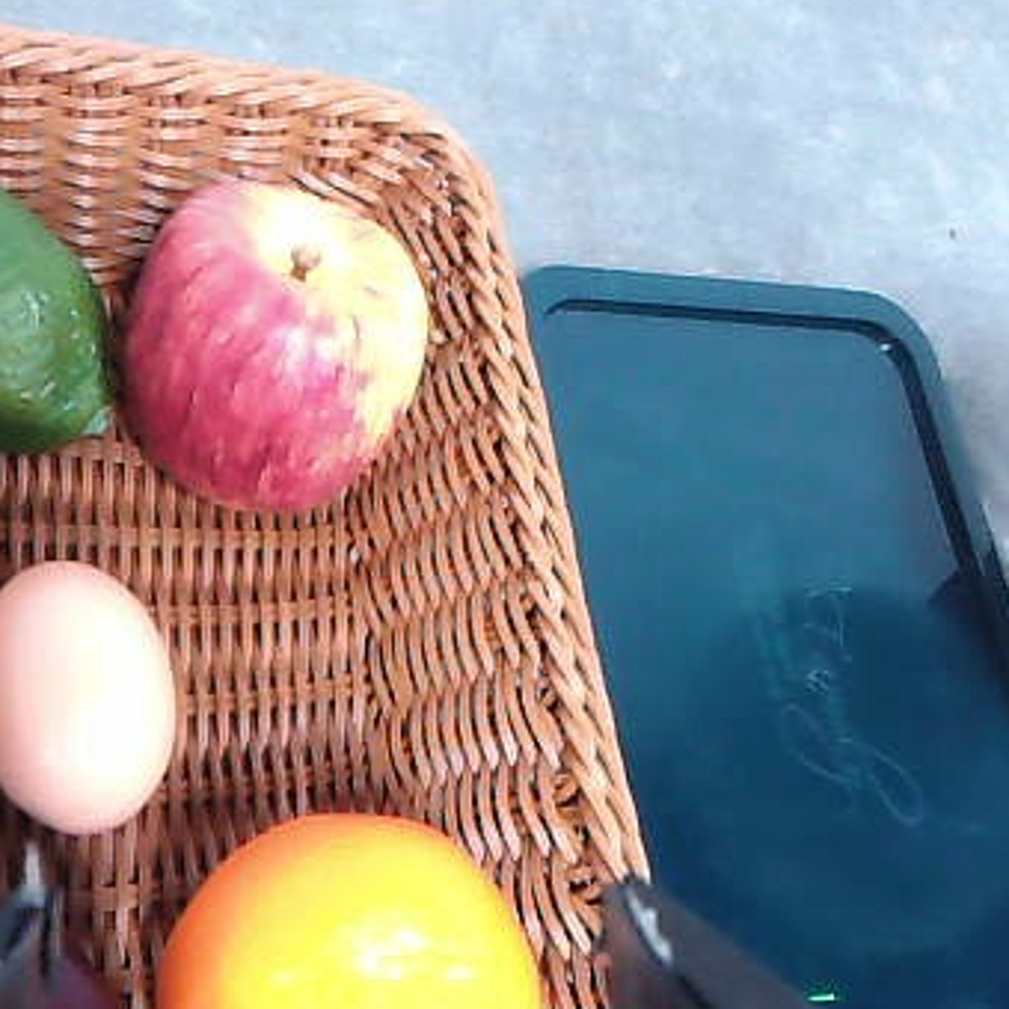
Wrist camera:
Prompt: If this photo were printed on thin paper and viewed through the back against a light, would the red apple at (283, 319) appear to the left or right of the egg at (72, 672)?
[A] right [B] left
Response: B

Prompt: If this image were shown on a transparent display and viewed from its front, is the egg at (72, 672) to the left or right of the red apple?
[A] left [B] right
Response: A

